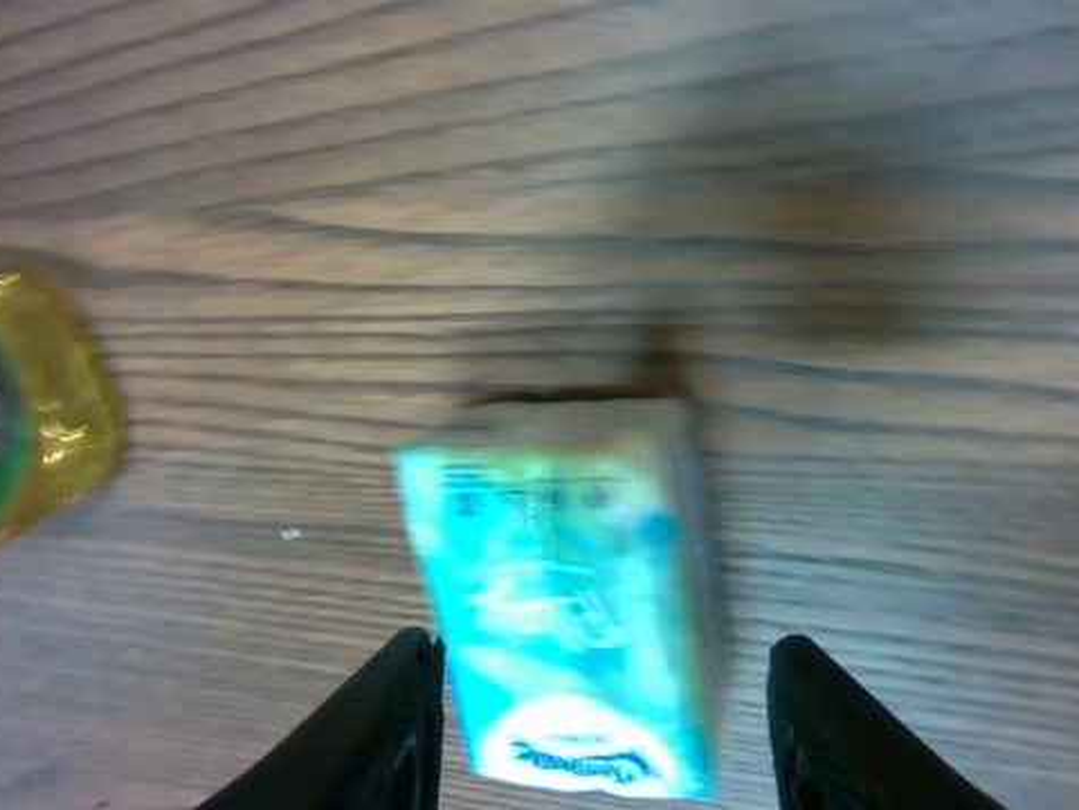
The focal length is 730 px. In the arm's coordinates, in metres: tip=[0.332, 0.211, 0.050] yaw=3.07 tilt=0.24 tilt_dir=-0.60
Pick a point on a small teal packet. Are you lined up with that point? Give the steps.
Small teal packet: at (549, 487)
Where the gripper would land: (653, 582)
Gap right in the picture: about -0.016 m
Gap up in the picture: about 0.015 m
Picture right, in the arm's axes = (cos(yaw), sin(yaw)) = (cos(3.07), sin(3.07)) = (-0.997, 0.072)
Picture up, in the arm's axes = (-sin(yaw), cos(yaw)) = (-0.072, -0.997)
Move = gap right * picture right + gap up * picture up = -0.016 * (-0.997, 0.072) + 0.015 * (-0.072, -0.997) = (0.015, -0.016) m
New position = tip + move = (0.332, 0.211) + (0.015, -0.016) = (0.347, 0.195) m
Distance to move = sqrt(0.015^2 + (-0.016)^2) = 0.022 m
Lined up (within 0.02 m)? 0.022 >= 0.02, so no
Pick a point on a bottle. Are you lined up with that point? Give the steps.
Bottle: at (19, 426)
Where the gripper would land: (653, 582)
Gap right in the picture: about -0.141 m
Gap up in the picture: about 0.009 m
Picture right, in the arm's axes = (cos(yaw), sin(yaw)) = (cos(3.07), sin(3.07)) = (-0.997, 0.072)
Picture up, in the arm's axes = (-sin(yaw), cos(yaw)) = (-0.072, -0.997)
Move = gap right * picture right + gap up * picture up = -0.141 * (-0.997, 0.072) + 0.009 * (-0.072, -0.997) = (0.140, -0.019) m
New position = tip + move = (0.332, 0.211) + (0.140, -0.019) = (0.472, 0.192) m
Distance to move = sqrt(0.140^2 + (-0.019)^2) = 0.141 m
Lined up (within 0.02 m)? 0.141 >= 0.02, so no
